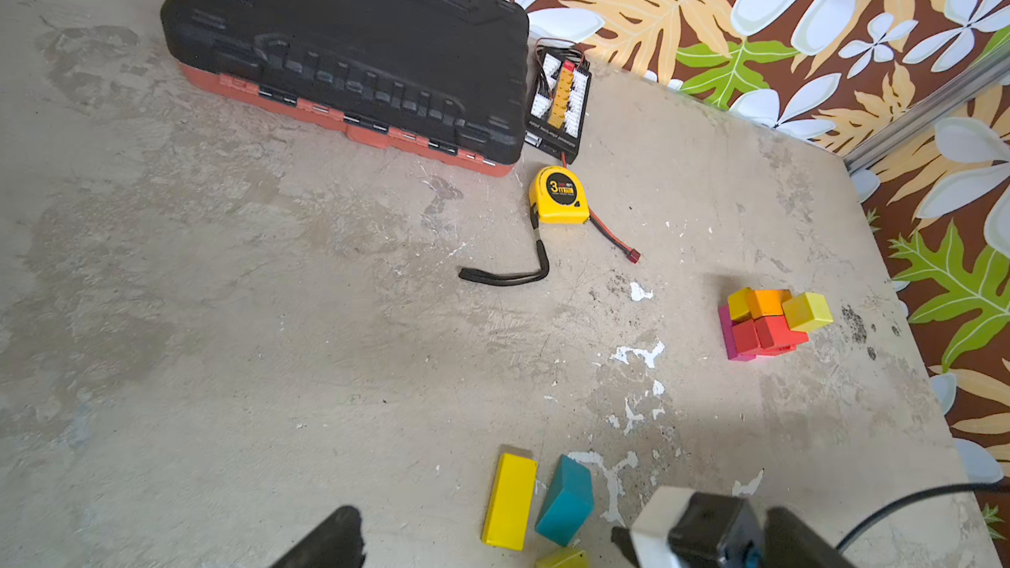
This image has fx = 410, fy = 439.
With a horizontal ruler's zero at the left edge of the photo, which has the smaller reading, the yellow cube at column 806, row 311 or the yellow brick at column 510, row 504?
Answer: The yellow brick
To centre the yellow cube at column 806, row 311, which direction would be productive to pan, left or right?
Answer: Right
